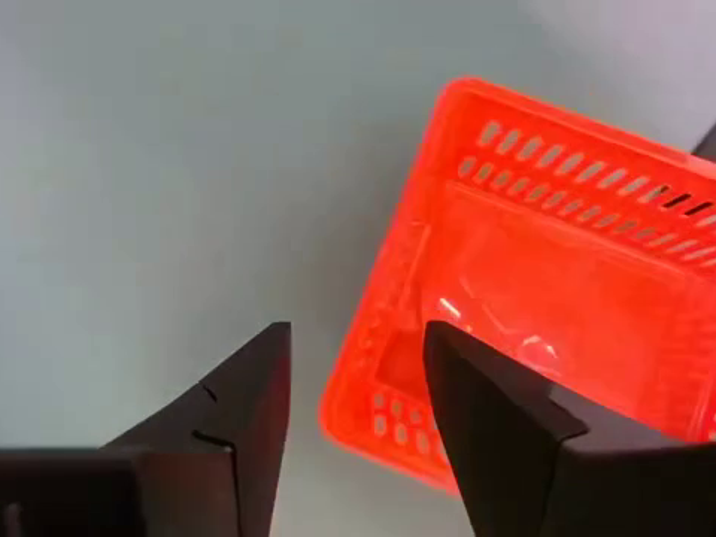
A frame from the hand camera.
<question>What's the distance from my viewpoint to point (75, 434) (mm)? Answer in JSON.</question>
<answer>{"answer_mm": 188}</answer>
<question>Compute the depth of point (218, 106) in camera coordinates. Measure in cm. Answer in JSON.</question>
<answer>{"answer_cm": 20.6}</answer>
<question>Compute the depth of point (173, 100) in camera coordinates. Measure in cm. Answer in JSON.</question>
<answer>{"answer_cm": 20.6}</answer>
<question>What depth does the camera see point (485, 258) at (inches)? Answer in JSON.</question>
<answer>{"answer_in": 7.6}</answer>
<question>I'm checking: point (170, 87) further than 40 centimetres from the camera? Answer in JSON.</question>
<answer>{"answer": false}</answer>
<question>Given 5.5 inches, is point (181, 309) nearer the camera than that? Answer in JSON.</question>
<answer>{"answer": false}</answer>
